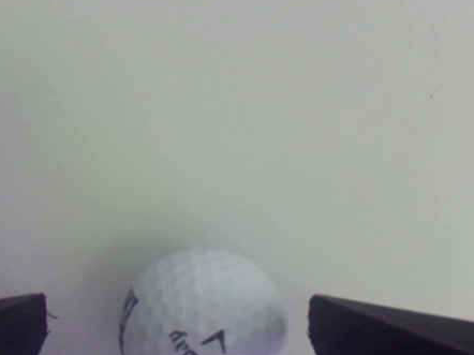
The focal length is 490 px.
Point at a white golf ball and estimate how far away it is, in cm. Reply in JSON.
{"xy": [205, 333], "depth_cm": 9.8}
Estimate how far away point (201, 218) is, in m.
0.159
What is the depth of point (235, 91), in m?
0.181
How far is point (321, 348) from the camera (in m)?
0.107
